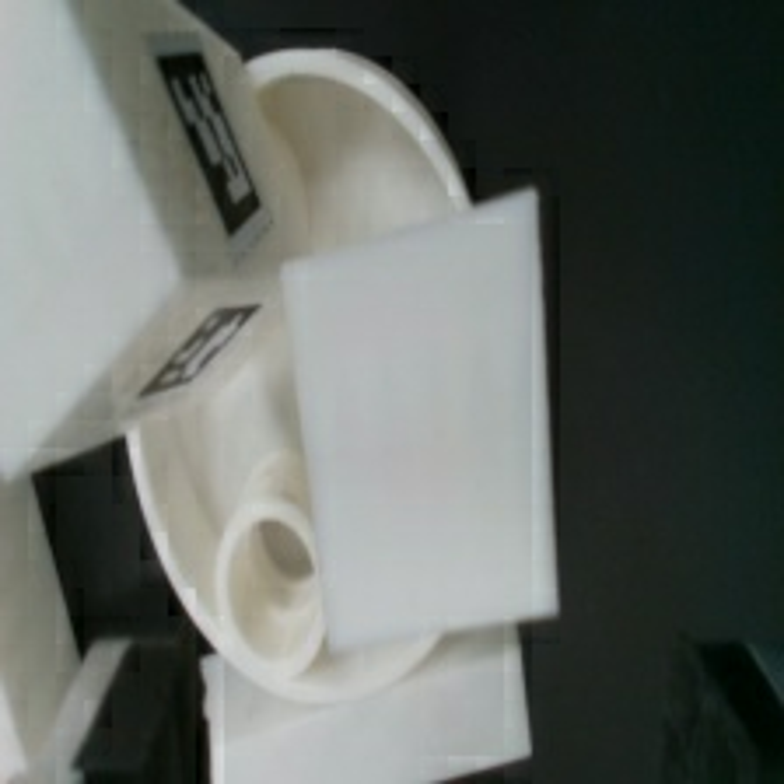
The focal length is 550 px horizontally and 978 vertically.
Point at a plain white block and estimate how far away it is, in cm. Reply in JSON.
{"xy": [421, 351], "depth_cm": 7.6}
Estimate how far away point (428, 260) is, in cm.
7.4
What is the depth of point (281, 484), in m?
0.159
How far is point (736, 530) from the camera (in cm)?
18.0
